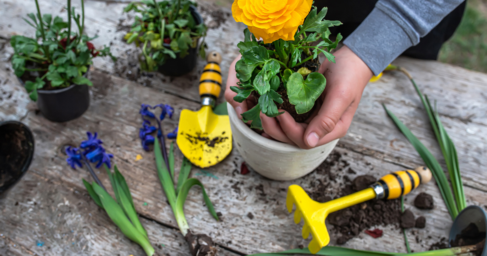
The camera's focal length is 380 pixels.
Camera distance of the black plastic pot at <63, 102>?
A) 37.5 cm B) 58.1 cm
B
Estimate the physical length of the yellow hand rake from the picture.
A) 10.9 cm B) 32.6 cm C) 18.9 cm
C
So how long's the green strap-shaped leaf at <429, 165>?
A) 19.6 cm B) 33.7 cm
A
Measure the width of the yellow garden trowel at <205, 122> from the image.
A) 7.7 cm B) 4.6 cm C) 2.7 cm D) 13.0 cm
A
